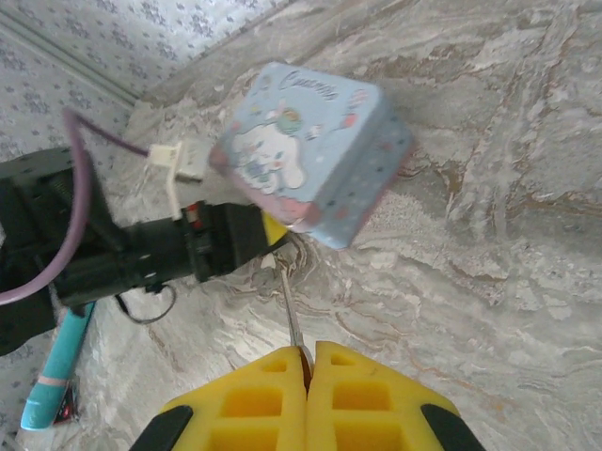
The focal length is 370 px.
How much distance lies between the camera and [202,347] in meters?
0.409

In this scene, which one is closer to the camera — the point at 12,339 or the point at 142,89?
the point at 12,339

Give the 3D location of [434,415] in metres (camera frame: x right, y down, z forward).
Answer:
(0.022, 0.031, 0.060)

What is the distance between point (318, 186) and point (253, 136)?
95 millimetres

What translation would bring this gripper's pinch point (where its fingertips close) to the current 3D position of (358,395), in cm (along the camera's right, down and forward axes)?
(1.0, -0.2, -2.1)

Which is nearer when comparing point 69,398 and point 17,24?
point 69,398

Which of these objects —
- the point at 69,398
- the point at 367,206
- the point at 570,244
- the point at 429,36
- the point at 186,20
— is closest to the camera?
the point at 570,244

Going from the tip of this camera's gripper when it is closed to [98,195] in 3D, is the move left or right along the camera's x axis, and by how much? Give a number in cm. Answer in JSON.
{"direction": "left", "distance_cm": 15.1}

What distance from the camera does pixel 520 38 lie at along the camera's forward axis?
30.2 cm

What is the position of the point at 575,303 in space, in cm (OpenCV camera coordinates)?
(16.4, 4.7, 21.8)

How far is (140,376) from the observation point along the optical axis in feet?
1.512

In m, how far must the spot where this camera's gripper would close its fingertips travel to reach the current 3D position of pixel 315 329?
0.239

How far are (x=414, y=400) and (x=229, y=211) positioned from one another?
0.272 metres

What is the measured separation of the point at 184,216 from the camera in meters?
0.300

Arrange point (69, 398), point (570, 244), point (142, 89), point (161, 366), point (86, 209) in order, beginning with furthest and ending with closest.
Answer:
point (142, 89)
point (69, 398)
point (161, 366)
point (86, 209)
point (570, 244)

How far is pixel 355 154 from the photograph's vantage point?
268 millimetres

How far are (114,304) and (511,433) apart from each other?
0.546 m

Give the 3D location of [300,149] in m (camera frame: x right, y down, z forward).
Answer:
(-0.001, -0.059, 0.283)

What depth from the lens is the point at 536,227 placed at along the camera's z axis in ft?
0.805

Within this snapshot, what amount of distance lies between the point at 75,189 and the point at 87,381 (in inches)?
16.50

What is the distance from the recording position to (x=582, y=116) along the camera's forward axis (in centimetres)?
25.2

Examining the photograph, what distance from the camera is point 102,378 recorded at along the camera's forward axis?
1.690 feet

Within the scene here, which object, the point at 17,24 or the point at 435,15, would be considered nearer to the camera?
the point at 435,15

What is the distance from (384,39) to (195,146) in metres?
0.243

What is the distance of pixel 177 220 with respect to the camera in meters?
0.319

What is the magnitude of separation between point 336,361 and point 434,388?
20.4cm

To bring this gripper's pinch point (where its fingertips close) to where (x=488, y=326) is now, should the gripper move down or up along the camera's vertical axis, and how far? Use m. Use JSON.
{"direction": "down", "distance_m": 0.031}
